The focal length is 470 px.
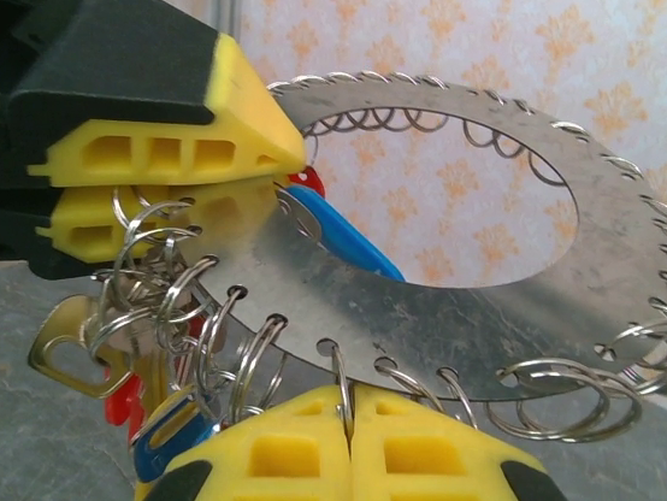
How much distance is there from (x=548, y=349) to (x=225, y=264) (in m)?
0.07

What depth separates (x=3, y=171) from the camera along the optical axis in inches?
3.69

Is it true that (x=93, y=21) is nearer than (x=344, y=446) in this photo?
No

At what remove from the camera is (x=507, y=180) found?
1.815 ft

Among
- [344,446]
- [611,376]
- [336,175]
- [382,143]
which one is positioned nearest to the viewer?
[344,446]

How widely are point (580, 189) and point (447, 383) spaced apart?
0.09 metres

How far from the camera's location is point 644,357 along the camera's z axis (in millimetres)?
95

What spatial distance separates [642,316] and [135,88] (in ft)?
0.40

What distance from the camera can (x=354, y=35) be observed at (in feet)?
2.05

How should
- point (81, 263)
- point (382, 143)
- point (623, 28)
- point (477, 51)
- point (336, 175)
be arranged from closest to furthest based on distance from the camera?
point (81, 263) < point (623, 28) < point (477, 51) < point (382, 143) < point (336, 175)

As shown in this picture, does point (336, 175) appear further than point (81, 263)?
Yes

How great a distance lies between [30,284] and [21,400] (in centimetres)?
18.2

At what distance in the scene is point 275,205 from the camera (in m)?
0.12

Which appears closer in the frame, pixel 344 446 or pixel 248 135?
pixel 344 446

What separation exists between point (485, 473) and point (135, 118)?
3.53 inches

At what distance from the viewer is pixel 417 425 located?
2.90 inches

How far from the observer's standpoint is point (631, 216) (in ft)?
0.44

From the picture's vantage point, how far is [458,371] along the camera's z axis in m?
0.09

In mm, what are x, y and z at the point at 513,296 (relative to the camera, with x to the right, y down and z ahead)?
(42, 11, 108)

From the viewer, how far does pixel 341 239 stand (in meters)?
0.13

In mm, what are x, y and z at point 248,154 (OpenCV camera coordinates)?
(-21, -24, 117)

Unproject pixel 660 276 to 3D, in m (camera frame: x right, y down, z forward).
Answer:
(0.082, 0.007, 0.114)

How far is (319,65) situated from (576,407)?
1.790 ft
